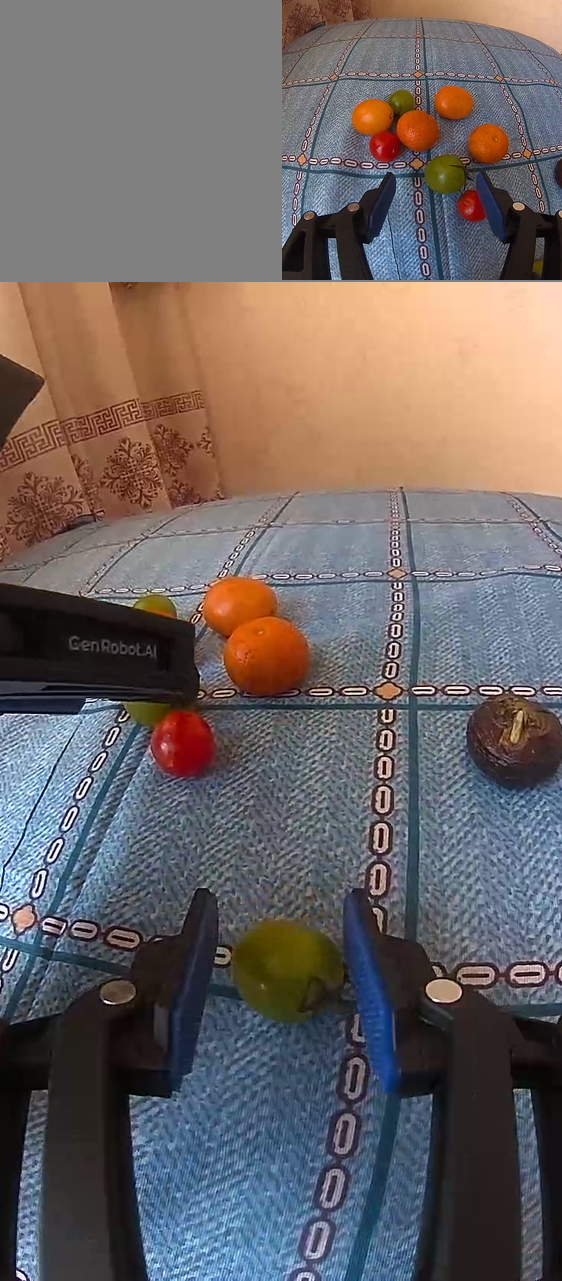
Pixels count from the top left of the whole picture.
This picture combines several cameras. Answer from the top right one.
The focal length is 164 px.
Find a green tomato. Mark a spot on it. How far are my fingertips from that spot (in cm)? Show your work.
Where the fingertips would meet: at (435, 175), depth ≈ 13.1 cm
Green tomato: at (445, 174), depth ≈ 11.9 cm
Forward = object depth − fingertip depth = 11.9 − 13.1 = -1.2 cm
Right of the fingertips ≈ 0.7 cm
Down from the fingertips ≈ -0.4 cm
Distance = √(forward² + right² + down²) = √((-1.2)² + 0.7² + (-0.4)²) = 1.4 cm
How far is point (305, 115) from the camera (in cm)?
15.7
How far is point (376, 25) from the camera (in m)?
0.313
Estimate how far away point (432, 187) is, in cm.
12.6
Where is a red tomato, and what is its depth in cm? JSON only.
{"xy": [469, 205], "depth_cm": 11.6}
